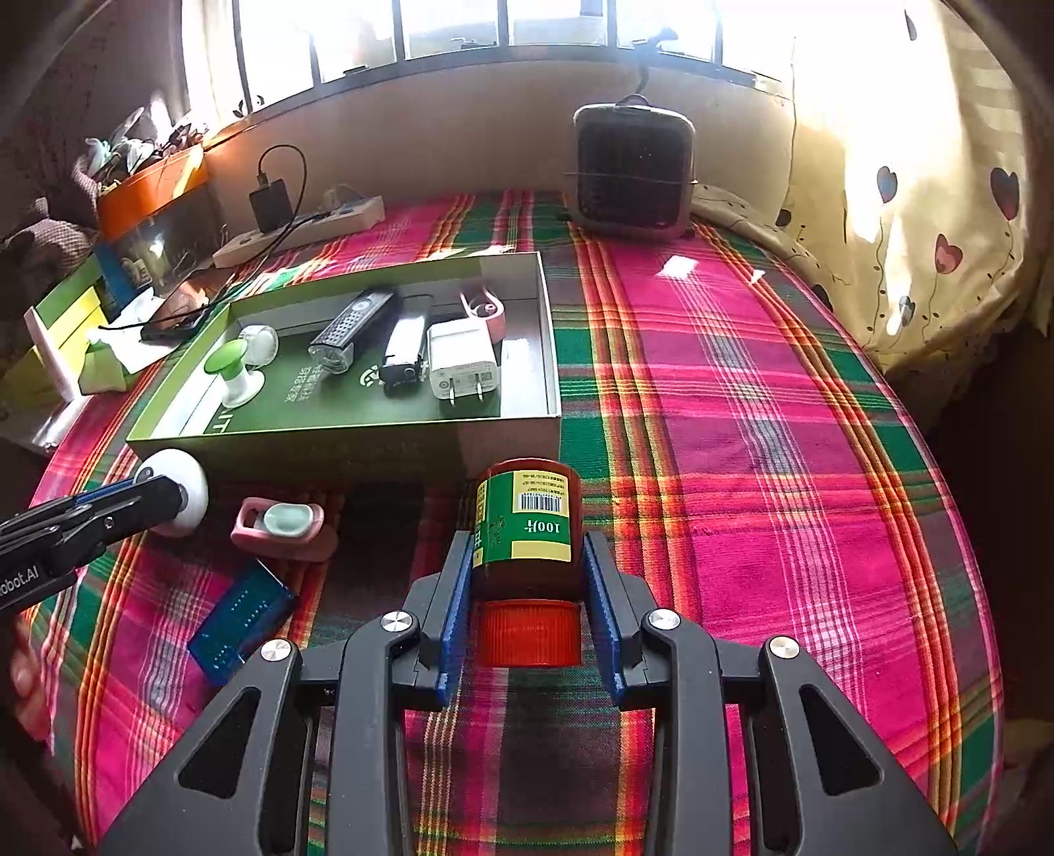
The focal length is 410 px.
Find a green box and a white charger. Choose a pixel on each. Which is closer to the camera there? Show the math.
Green box: at (320, 429), depth ≈ 14.4 cm
White charger: at (462, 367), depth ≈ 18.9 cm
Depths: 14.4 < 18.9
Closer: green box
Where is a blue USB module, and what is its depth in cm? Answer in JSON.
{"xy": [257, 604], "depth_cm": 12.0}
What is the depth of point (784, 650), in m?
0.06
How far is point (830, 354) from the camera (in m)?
0.23
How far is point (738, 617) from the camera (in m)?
0.12
